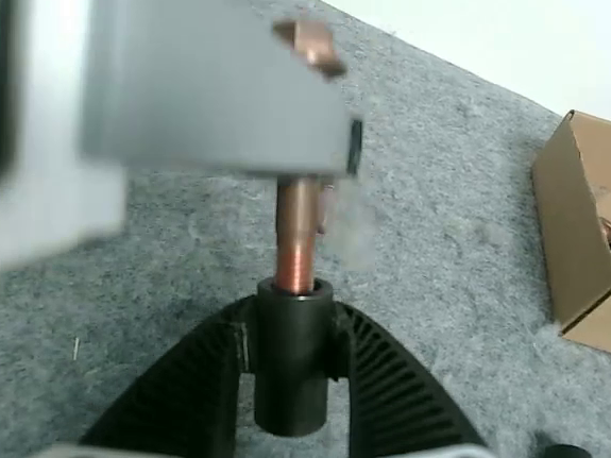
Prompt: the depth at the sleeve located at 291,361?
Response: 0.113 m

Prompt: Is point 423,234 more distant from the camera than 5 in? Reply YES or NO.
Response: YES

